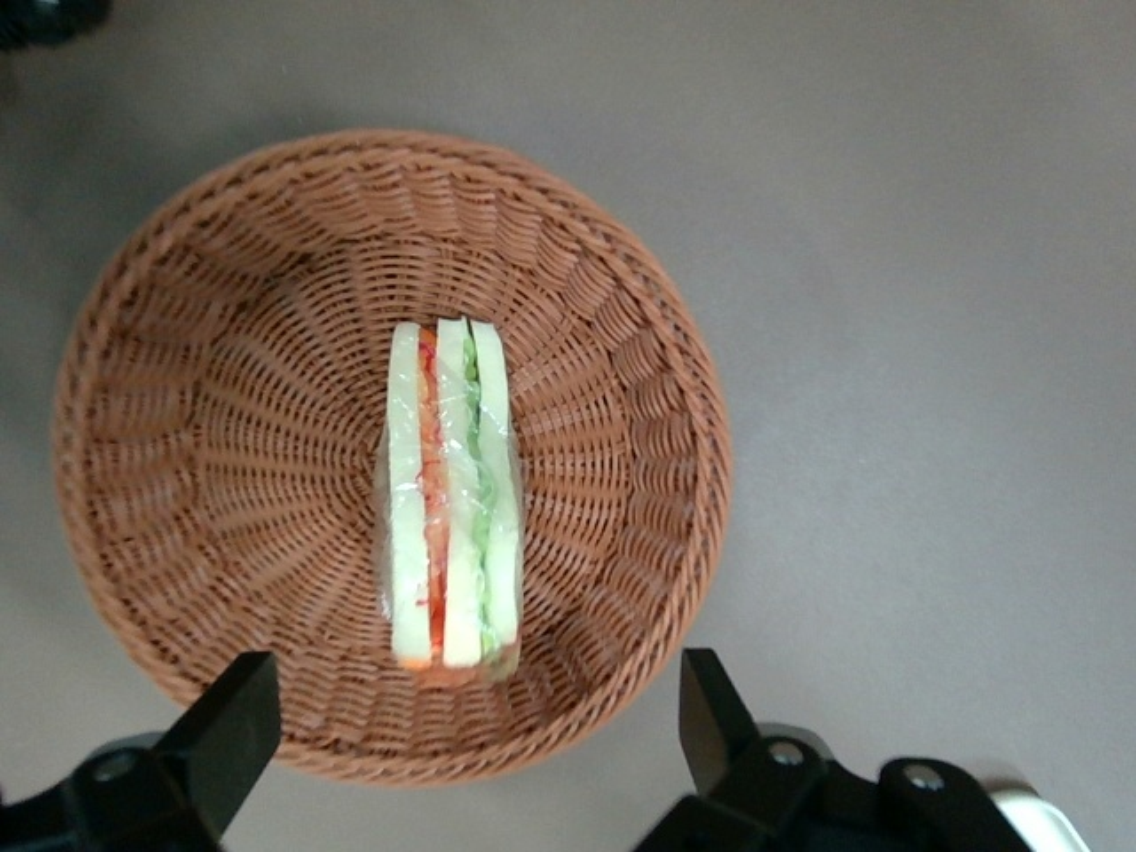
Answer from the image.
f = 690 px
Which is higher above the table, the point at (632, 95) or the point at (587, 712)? point at (587, 712)
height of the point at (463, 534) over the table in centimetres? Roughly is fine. 10
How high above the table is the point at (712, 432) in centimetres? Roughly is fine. 6
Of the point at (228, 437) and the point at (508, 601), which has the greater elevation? point at (508, 601)
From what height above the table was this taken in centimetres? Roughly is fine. 35
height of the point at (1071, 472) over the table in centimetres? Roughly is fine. 0
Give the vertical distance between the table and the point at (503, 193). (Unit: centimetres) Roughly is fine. 5
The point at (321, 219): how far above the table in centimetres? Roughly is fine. 3
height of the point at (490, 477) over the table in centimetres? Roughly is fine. 8
